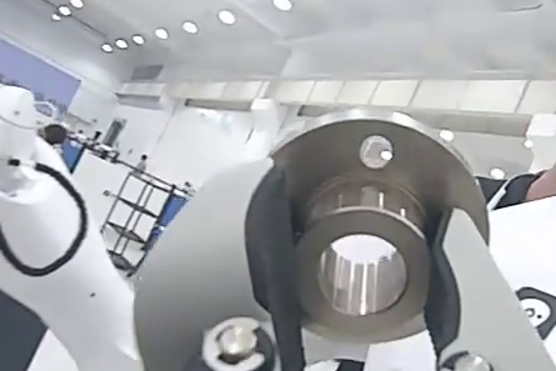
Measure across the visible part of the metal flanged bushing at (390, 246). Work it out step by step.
Actual span ≈ 5.1 cm
Edge pixels: (366, 111), (407, 335)
Span in the image = √((407 − 366)² + (335 − 111)²) = 228 px
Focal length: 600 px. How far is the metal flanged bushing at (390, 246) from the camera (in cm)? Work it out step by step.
Distance from the camera = focal length × actual span / span in the image = 600 × 5.1 / 228 = 13.4 cm
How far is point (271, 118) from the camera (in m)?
8.385
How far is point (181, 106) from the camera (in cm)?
837.5
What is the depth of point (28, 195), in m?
0.430
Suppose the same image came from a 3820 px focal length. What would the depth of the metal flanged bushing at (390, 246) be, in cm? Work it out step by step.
Distance from the camera = focal length × actual span / span in the image = 3820 × 5.1 / 228 = 85.4 cm
